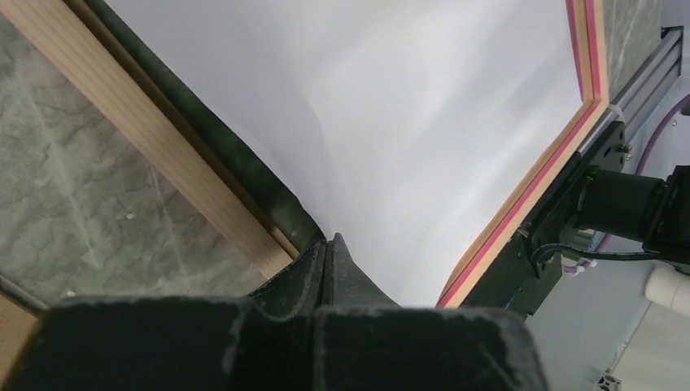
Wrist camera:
What's the range from the camera to the spot at <362, 147>?
Answer:
19.6 cm
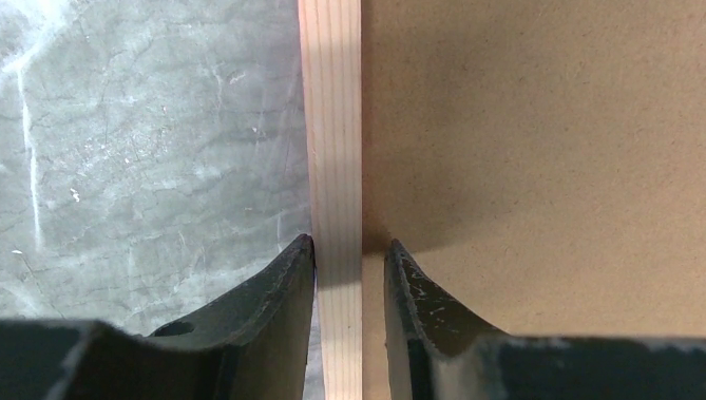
What's the range from the camera to the spot at <403, 84>?
Answer:
12.9 cm
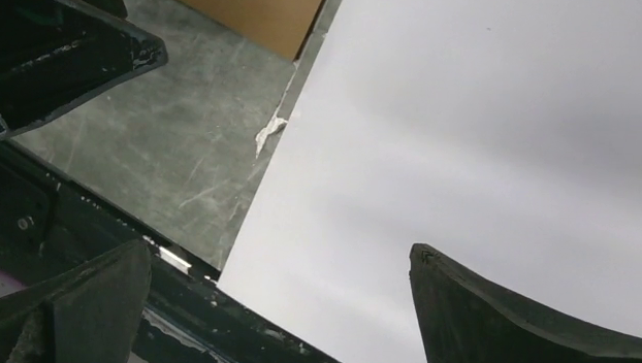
What's the range from the camera to the spot at <145, 332>?
Answer:
38.1 cm
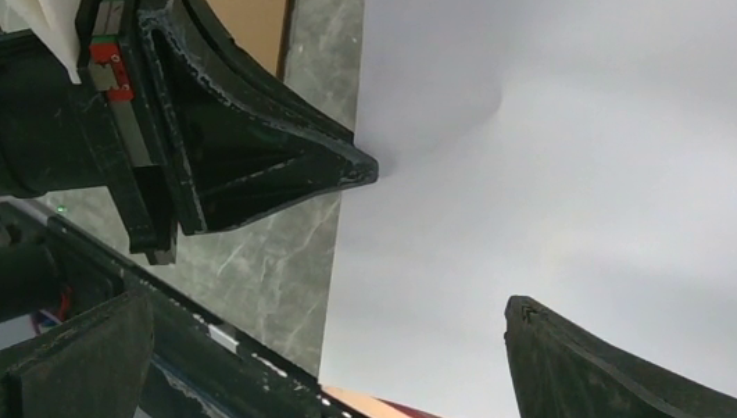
What's the range from the camera to the spot at <536, 386>?
Answer:
12.3 cm
